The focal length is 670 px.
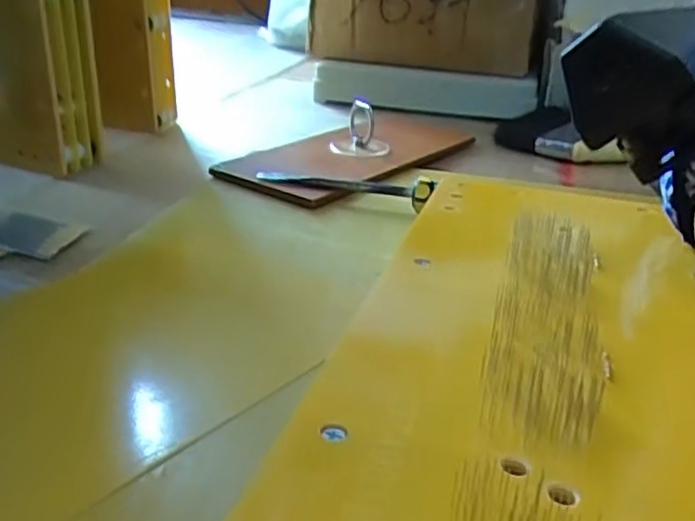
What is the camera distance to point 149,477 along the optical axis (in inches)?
7.39

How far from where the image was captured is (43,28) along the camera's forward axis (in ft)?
1.223

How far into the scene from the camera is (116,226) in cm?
34.4

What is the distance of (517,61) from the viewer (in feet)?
2.083

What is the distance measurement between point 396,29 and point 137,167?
0.877 ft

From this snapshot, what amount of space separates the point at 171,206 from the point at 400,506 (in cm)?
27.7

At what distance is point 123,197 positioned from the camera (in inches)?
15.03

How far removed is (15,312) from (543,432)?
0.689ft

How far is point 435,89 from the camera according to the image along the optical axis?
56.6 centimetres

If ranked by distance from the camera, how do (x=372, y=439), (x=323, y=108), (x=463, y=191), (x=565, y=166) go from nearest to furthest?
1. (x=372, y=439)
2. (x=463, y=191)
3. (x=565, y=166)
4. (x=323, y=108)

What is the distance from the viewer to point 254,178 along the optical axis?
385mm

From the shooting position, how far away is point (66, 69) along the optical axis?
38.8 cm

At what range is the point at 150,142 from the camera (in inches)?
19.10

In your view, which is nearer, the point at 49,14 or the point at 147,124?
the point at 49,14

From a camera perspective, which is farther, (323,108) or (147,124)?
(323,108)

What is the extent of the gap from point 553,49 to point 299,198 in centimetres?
30.3

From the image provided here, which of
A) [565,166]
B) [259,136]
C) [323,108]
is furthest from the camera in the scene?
[259,136]

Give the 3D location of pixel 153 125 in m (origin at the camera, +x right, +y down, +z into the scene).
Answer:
(-0.146, -0.101, 0.508)

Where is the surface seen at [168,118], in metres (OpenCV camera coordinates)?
(-0.136, -0.108, 0.511)

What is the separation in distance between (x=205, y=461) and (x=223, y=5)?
100.1 centimetres

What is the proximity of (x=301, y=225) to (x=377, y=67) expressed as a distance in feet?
0.895

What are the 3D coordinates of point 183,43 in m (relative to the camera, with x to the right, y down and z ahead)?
(-0.220, -0.290, 0.902)

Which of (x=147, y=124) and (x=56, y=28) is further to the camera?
(x=147, y=124)
